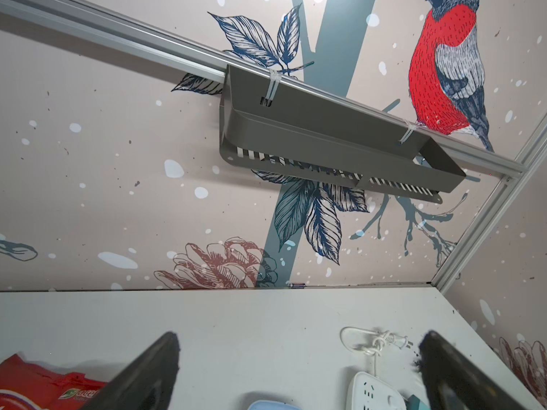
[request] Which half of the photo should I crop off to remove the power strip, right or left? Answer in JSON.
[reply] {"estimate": "right"}
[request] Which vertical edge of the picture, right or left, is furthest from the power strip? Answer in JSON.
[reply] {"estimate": "left"}
